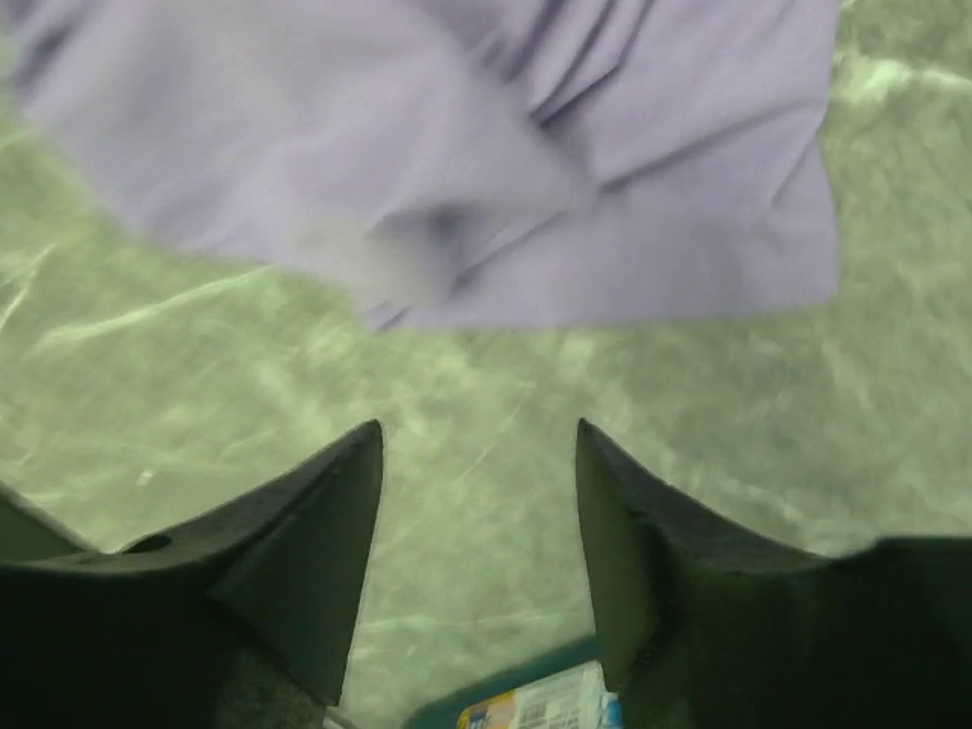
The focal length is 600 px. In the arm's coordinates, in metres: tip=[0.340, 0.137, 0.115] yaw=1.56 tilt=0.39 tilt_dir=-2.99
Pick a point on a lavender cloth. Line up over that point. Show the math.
Lavender cloth: pixel (474, 163)
Where the gripper would land: (505, 284)
Error right in the image: about -0.005 m
Error up in the image: about 0.057 m
Image right, in the arm's axes = (cos(yaw), sin(yaw)) = (cos(1.56), sin(1.56)) = (0.011, 1.000)
Image up, in the arm's axes = (-sin(yaw), cos(yaw)) = (-1.000, 0.011)
Move = error right * image right + error up * image up = -0.005 * (0.011, 1.000) + 0.057 * (-1.000, 0.011) = (-0.057, -0.004) m
New position = tip + move = (0.340, 0.137) + (-0.057, -0.004) = (0.283, 0.133) m
Distance to move = sqrt((-0.057)^2 + (-0.004)^2) = 0.057 m
Lined up before moving (within 0.02 m)? 0.057 >= 0.02, so no
